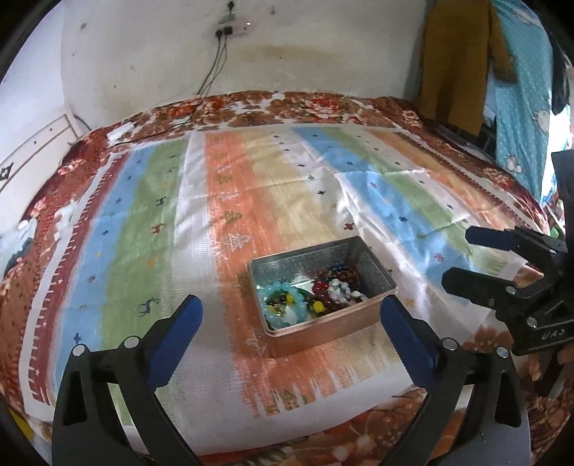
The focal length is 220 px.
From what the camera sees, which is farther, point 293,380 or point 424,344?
point 293,380

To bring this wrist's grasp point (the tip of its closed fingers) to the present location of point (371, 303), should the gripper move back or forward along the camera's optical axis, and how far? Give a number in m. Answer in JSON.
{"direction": "forward", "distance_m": 0.068}

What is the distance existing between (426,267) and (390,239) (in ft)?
0.266

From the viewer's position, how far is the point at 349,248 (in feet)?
0.898

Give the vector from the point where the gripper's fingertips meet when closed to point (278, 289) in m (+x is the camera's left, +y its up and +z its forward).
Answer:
(0.016, -0.032, 0.143)

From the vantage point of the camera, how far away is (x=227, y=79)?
33.87 inches

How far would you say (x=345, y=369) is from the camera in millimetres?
203

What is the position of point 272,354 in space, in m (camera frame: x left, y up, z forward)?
(0.019, -0.126, 0.213)

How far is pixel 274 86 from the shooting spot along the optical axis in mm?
954

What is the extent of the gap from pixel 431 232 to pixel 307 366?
35.6 cm

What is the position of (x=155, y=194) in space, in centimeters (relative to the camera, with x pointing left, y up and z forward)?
(30.4, 9.4, 42.3)

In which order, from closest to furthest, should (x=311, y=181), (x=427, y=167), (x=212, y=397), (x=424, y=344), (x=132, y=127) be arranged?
(x=424, y=344), (x=212, y=397), (x=311, y=181), (x=427, y=167), (x=132, y=127)

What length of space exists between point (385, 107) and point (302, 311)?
4.059ft

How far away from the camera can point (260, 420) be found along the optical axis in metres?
0.159

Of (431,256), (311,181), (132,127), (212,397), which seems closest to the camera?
(212,397)

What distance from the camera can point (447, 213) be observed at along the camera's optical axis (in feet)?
1.444

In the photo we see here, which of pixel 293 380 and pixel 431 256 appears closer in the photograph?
pixel 293 380

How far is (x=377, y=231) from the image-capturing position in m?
0.371

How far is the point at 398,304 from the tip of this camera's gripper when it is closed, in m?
0.063

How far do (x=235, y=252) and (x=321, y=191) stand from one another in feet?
0.758

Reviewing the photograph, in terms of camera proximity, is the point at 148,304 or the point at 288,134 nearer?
the point at 148,304

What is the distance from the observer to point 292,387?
0.621 ft

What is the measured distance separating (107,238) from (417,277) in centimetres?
55.3

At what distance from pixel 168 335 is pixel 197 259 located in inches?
9.87

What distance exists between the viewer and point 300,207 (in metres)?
0.417

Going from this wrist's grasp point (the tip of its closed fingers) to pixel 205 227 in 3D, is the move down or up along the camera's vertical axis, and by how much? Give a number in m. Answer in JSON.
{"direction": "up", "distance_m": 0.051}

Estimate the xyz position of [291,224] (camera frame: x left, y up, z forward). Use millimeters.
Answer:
(-2, 20, 380)
